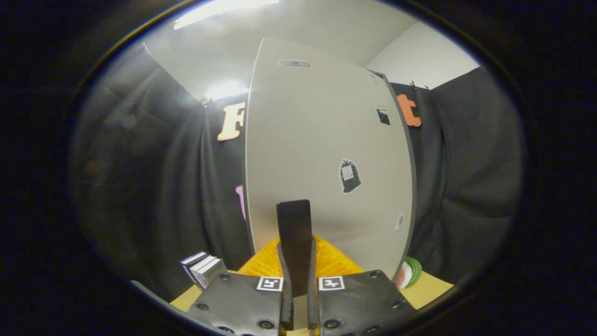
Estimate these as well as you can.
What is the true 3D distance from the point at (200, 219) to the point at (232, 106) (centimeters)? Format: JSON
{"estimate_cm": 84}

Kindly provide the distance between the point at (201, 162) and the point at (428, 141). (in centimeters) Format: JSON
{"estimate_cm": 136}

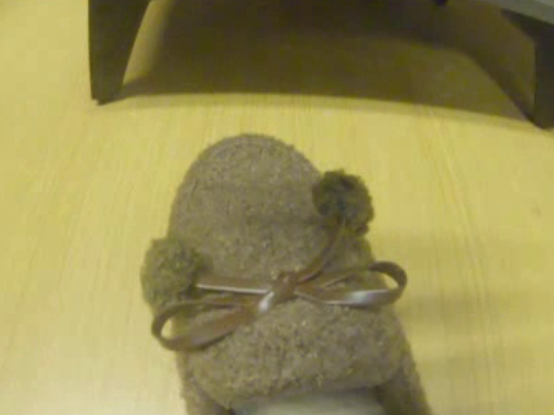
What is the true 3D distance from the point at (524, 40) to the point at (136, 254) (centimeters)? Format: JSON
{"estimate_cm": 43}

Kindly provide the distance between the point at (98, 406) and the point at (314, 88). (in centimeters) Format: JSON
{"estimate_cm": 23}

